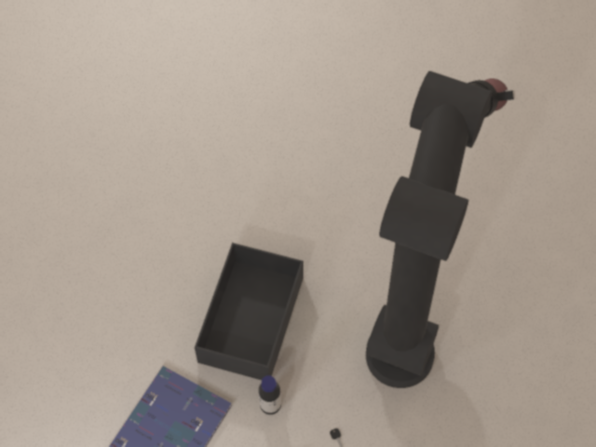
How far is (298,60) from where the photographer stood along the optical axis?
289.3cm

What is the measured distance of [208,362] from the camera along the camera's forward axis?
98.63 inches

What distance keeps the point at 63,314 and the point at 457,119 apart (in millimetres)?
987

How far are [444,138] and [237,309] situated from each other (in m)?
0.714

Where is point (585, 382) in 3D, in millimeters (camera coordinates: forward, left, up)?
(2497, -596, -329)

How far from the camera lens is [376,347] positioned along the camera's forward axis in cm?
241.1

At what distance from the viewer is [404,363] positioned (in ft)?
7.901

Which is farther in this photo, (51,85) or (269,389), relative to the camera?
(51,85)

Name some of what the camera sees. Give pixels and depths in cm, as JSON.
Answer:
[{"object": "bin", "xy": [250, 312], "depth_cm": 257.6}]

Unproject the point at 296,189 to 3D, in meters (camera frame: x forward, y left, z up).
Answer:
(2.723, 0.003, 0.077)

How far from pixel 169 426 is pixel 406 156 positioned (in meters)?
0.825

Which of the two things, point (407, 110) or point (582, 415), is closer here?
point (582, 415)

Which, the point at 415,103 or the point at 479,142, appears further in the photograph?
the point at 479,142

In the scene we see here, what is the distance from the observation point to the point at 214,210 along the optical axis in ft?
8.854

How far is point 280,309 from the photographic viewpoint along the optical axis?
257.9cm

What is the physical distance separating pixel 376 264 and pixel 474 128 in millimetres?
583

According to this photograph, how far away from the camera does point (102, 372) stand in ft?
8.258

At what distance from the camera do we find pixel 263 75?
9.426 ft
